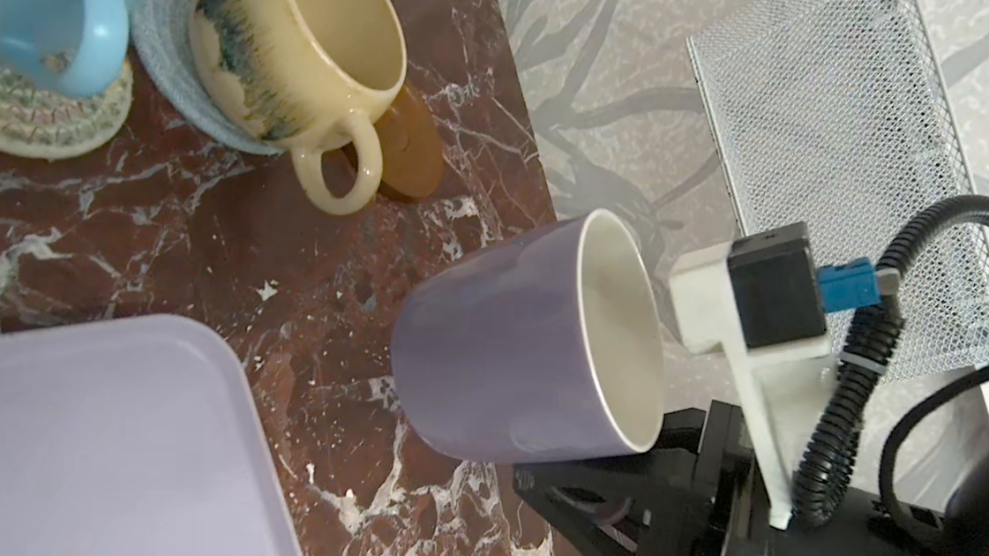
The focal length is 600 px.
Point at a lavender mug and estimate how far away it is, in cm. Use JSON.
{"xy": [528, 336], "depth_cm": 20.2}
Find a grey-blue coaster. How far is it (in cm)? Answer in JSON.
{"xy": [157, 53], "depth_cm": 31.2}
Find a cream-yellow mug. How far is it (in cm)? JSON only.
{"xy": [298, 46], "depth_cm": 28.4}
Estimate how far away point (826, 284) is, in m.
0.193
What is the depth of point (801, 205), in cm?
62.6
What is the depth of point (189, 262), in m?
0.307
